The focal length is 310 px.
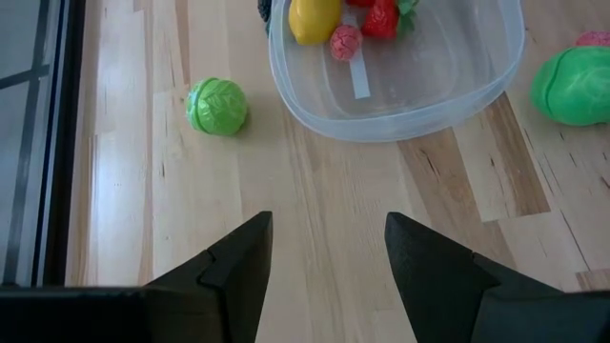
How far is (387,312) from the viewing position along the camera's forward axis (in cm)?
20.7

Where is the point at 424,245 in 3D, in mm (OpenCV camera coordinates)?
(30, 18, 80)

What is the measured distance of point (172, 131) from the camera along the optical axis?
29.5cm

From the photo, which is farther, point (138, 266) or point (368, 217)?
point (138, 266)

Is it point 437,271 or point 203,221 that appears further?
point 203,221

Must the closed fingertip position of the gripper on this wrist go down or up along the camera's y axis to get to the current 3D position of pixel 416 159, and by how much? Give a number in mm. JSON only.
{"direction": "up", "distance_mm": 30}

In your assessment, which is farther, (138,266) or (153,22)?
(153,22)

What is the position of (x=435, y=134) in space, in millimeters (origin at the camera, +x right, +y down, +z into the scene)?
(97, -30, 234)

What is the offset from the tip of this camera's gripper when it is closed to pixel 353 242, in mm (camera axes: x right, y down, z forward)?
(23, 30, 116)

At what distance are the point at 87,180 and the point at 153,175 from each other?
0.261ft

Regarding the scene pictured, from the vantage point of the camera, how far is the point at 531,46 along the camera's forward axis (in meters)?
0.23

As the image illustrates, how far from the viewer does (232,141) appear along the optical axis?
10.88 inches

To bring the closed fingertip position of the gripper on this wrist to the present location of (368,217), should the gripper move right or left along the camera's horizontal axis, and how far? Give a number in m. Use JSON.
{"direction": "right", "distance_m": 0.035}

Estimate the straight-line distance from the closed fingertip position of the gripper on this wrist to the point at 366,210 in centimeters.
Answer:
12.5

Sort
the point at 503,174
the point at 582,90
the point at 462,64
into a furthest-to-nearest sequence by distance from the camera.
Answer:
the point at 462,64 → the point at 503,174 → the point at 582,90

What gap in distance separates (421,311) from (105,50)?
42.0 cm

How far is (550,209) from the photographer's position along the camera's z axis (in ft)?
0.66

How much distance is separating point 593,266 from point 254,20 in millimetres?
335

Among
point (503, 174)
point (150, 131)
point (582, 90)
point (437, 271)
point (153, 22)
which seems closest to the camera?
point (437, 271)

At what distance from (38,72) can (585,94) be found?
51.6 centimetres

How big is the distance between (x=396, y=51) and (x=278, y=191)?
15.4 centimetres

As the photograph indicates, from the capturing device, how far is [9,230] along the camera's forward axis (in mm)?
303

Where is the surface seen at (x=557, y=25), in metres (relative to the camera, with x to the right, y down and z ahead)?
(0.191, -0.115, 0.234)

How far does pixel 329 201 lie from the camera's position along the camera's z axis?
238 mm

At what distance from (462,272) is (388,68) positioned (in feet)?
0.74

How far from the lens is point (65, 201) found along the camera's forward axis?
0.30 meters

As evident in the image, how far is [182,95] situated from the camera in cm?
30.5
